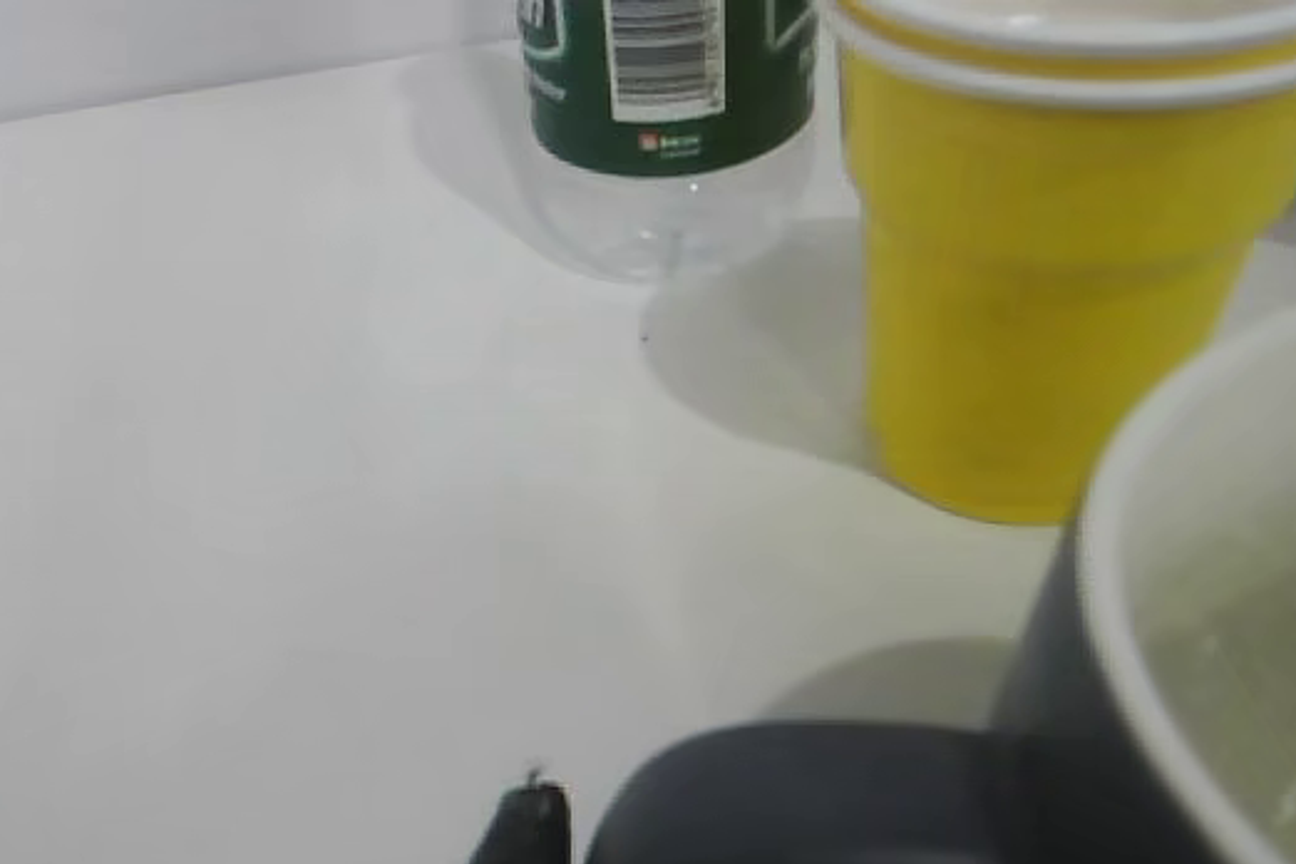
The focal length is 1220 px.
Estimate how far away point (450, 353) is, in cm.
23.6
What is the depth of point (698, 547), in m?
0.19
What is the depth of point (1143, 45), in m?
0.13
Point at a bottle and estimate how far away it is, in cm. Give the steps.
Location: (669, 105)
Edges: (540, 140), (810, 140)
Span in pixels = 810 − 540 = 270 px
True span ≈ 5.2 cm
Distance = focal length × true span / span in pixels = 1220 × 5.2 / 270 = 23.5 cm
